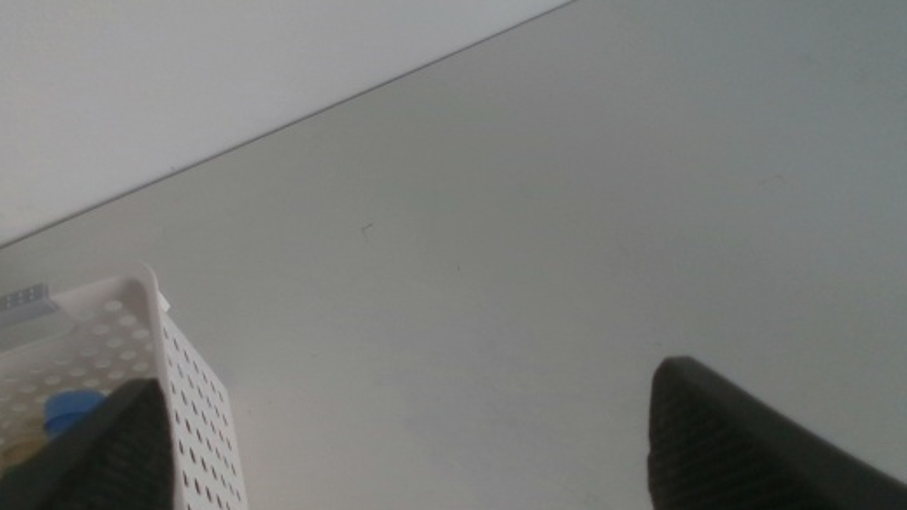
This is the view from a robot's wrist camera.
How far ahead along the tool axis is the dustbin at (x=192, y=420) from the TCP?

The dustbin at (x=192, y=420) is 22.1 cm ahead.

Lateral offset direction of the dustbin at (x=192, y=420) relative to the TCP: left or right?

The answer is left.

